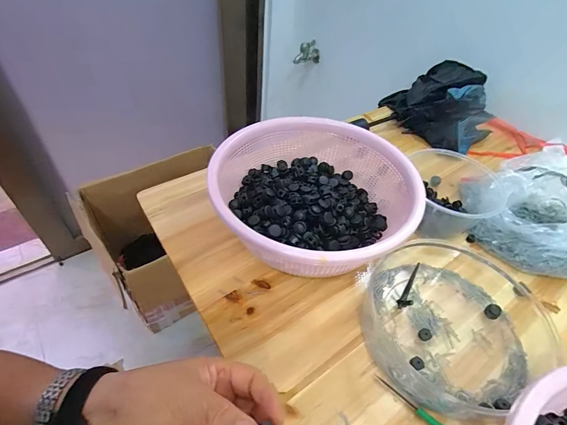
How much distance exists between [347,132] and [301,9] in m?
1.05

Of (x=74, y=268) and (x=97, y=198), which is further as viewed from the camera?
(x=74, y=268)

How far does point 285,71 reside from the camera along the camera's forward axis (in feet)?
4.54

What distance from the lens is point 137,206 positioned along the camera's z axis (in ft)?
3.81

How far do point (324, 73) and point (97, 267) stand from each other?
122.2 centimetres

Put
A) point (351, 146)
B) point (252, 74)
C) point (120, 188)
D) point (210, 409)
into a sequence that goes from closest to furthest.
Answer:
point (210, 409) → point (351, 146) → point (120, 188) → point (252, 74)

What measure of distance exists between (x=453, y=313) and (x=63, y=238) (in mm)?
1341

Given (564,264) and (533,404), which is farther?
(564,264)

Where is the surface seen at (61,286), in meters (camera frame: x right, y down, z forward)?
(-0.837, 0.281, 1.216)

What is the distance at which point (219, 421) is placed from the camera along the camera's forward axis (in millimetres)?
220

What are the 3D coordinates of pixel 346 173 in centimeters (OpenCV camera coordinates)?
(10.7, -6.6, 54.8)

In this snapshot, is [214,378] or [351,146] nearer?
[214,378]

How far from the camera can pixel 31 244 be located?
130.7cm

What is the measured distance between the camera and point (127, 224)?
4.022ft

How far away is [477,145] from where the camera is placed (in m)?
0.70

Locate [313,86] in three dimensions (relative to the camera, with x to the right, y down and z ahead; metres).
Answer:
(0.137, -0.582, 1.493)

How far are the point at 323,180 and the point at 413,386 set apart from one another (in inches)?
11.80

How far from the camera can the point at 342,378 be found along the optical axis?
352mm

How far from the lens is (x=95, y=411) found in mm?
235

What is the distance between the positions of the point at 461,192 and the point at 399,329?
307 mm

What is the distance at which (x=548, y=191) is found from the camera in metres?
0.52

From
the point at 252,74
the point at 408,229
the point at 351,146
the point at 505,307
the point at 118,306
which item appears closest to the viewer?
the point at 408,229

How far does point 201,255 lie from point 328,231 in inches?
7.04
